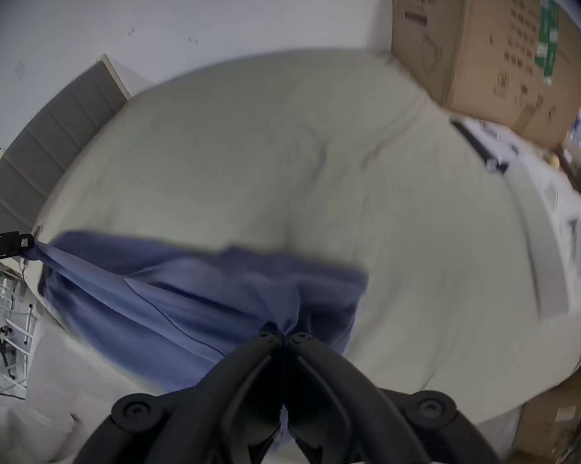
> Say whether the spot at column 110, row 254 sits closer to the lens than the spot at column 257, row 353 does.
no
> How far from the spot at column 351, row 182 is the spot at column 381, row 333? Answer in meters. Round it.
About 0.20 meters, straight-line.
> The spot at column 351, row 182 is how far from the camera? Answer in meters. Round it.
Roughly 0.28 meters.
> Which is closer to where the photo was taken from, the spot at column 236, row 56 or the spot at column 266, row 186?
the spot at column 266, row 186
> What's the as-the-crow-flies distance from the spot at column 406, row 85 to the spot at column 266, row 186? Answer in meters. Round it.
Just about 0.51 meters.
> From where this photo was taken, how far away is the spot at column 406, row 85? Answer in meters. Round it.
About 0.44 meters.
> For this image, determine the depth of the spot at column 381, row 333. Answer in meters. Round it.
Estimated at 0.18 meters.
